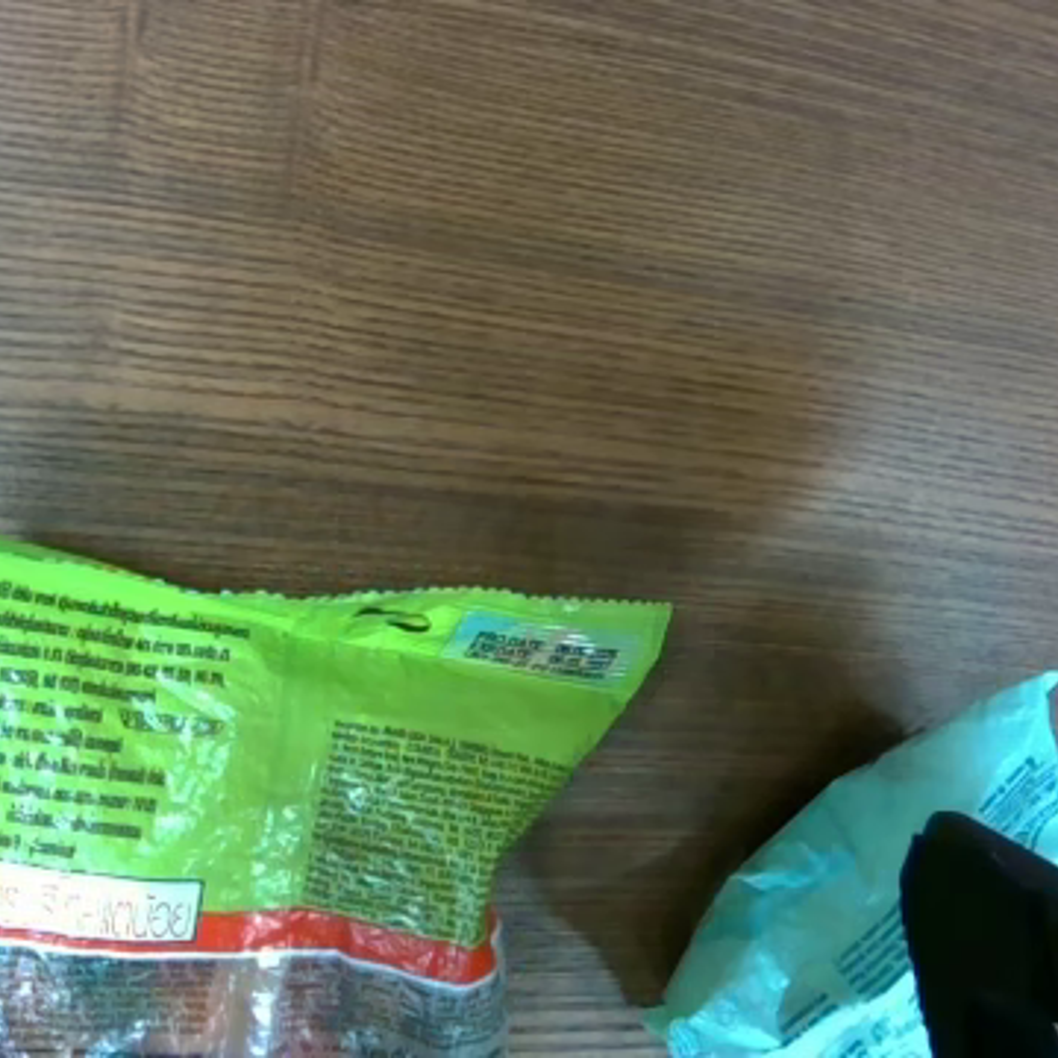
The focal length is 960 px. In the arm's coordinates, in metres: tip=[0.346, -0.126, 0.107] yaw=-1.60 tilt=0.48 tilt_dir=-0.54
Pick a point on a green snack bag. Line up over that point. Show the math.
Green snack bag: at (251, 774)
Where the gripper would land: (312, 687)
Gap right in the image ≈ -0.012 m
Gap up in the image ≈ -0.015 m
Image right, in the arm's axes = (cos(yaw), sin(yaw)) = (cos(-1.60), sin(-1.60)) = (-0.029, -1.000)
Image up, in the arm's axes = (-sin(yaw), cos(yaw)) = (1.000, -0.029)
Move = gap right × image right + gap up × image up = -0.012 × (-0.029, -1.000) + (-0.015) × (1.000, -0.029) = (-0.015, 0.012) m
New position = tip + move = (0.346, -0.126) + (-0.015, 0.012) = (0.331, -0.114) m
Length of the move = √((-0.015)² + 0.012²) = 0.019 m
Already lined up (within 0.02 m)? 0.019 < 0.02, so yes
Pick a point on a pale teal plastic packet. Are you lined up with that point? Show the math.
Pale teal plastic packet: at (794, 983)
Where the gripper would land: (312, 687)
Gap right in the image ≈ 0.108 m
Gap up in the image ≈ -0.072 m
Image right, in the arm's axes = (cos(yaw), sin(yaw)) = (cos(-1.60), sin(-1.60)) = (-0.029, -1.000)
Image up, in the arm's axes = (-sin(yaw), cos(yaw)) = (1.000, -0.029)
Move = gap right × image right + gap up × image up = 0.108 × (-0.029, -1.000) + (-0.072) × (1.000, -0.029) = (-0.075, -0.106) m
New position = tip + move = (0.346, -0.126) + (-0.075, -0.106) = (0.271, -0.232) m
Length of the move = √((-0.075)² + (-0.106)²) = 0.130 m
Lined up (within 0.02 m)? 0.130 ≥ 0.02, so no
